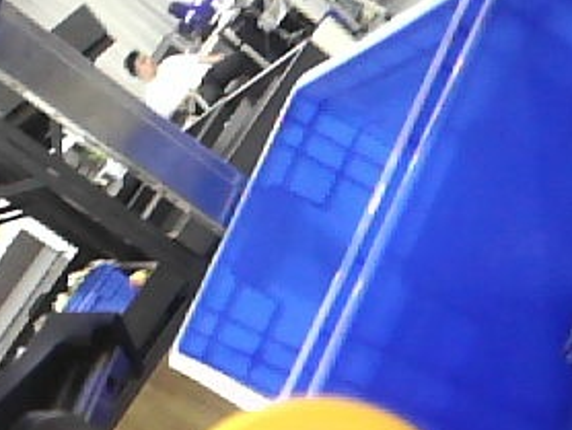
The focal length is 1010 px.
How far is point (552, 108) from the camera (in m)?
0.612
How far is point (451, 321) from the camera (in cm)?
60.5
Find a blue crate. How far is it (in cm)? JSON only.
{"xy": [352, 122], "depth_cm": 102.6}
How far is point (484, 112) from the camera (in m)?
0.600
